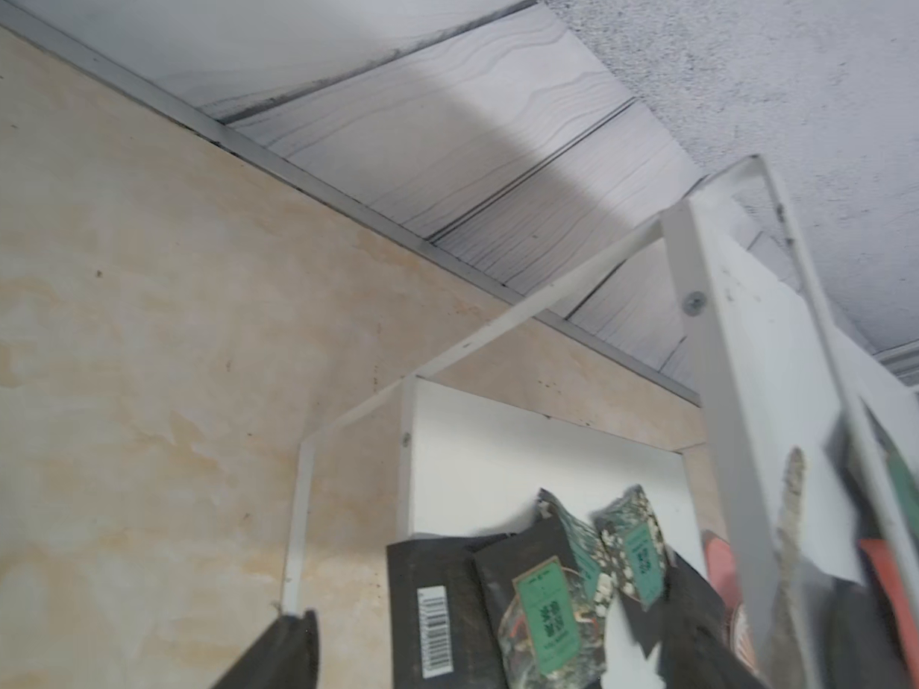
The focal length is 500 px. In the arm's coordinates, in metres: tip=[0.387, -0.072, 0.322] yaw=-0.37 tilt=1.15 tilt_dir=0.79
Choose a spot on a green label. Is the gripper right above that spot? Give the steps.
Green label: at (541, 587)
Spot straight below the gripper: (131, 647)
Gap right in the picture ≈ 0.158 m
Gap up in the picture ≈ 0.027 m
Picture right, in the arm's axes = (cos(yaw), sin(yaw)) = (cos(-0.37), sin(-0.37)) = (0.932, -0.362)
Picture up, in the arm's axes = (-sin(yaw), cos(yaw)) = (0.362, 0.932)
Move = gap right × picture right + gap up × picture up = 0.158 × (0.932, -0.362) + 0.027 × (0.362, 0.932) = (0.157, -0.032) m
New position = tip + move = (0.387, -0.072) + (0.157, -0.032) = (0.544, -0.104) m
Length of the move = √(0.157² + (-0.032)²) = 0.160 m
Lined up (within 0.02 m)? 0.160 ≥ 0.02, so no
